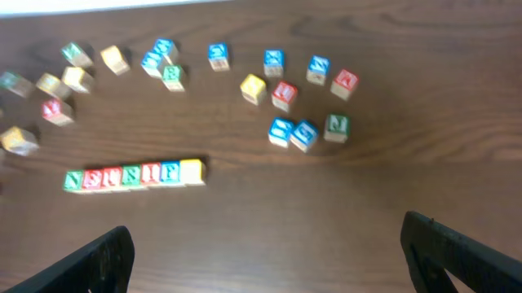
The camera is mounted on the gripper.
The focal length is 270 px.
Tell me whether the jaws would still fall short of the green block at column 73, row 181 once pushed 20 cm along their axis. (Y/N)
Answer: Y.
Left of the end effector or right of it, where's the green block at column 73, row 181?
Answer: left
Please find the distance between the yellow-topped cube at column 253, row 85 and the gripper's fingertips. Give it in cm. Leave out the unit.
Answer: 35.4
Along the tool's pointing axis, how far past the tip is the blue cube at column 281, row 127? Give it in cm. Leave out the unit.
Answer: 30.1
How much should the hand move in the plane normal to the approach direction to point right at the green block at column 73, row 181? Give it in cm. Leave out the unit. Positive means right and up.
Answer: [-28.0, -14.3]
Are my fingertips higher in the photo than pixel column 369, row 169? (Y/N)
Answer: N.
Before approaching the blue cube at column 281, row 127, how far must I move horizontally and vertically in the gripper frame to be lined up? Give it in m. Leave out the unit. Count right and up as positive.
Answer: [0.033, -0.069]
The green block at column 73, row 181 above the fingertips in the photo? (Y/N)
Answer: Y.
